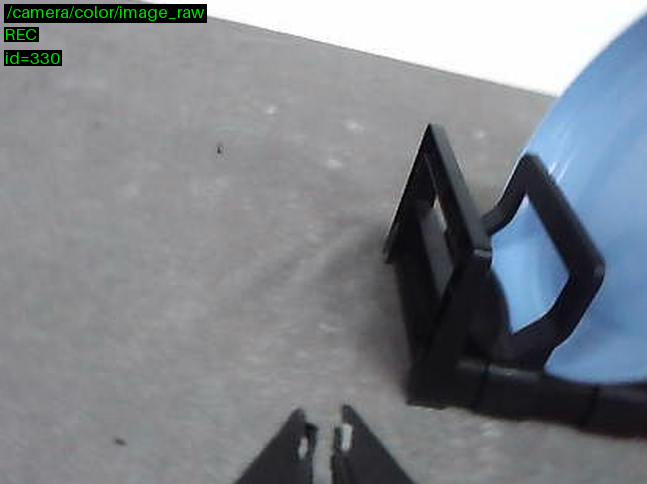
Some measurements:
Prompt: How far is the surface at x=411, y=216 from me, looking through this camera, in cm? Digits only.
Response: 37.5

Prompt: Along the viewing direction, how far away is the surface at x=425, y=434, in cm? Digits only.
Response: 28.9

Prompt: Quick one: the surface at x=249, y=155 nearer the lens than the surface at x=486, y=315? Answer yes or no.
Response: no

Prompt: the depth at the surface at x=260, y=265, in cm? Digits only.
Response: 36.2

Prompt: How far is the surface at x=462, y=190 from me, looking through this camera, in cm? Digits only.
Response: 30.8

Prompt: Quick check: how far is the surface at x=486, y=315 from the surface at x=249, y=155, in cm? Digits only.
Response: 20.4

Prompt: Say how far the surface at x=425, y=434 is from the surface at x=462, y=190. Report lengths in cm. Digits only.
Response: 10.5

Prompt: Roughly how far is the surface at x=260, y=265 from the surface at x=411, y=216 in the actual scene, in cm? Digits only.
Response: 8.3

